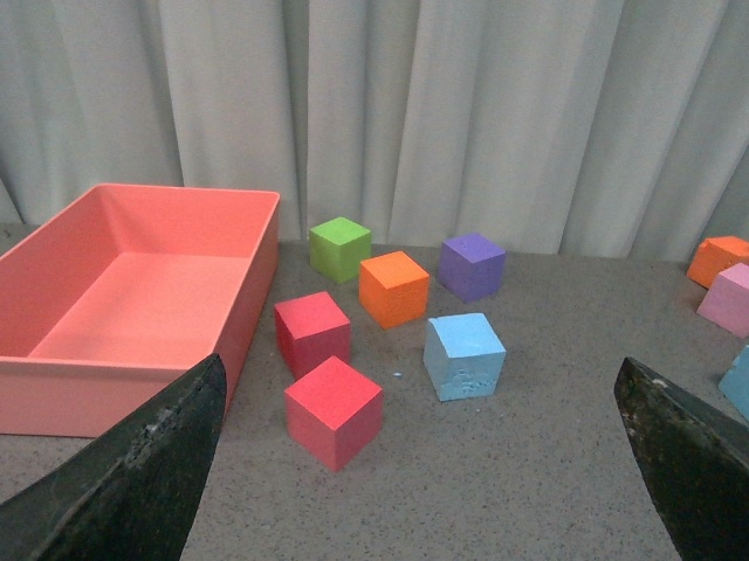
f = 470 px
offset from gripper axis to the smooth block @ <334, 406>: Left: 4 cm; down: 20 cm
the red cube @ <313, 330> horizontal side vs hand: Left
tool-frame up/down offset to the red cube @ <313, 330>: Down: 19 cm
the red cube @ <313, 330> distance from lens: 45 cm
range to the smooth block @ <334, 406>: 38 cm
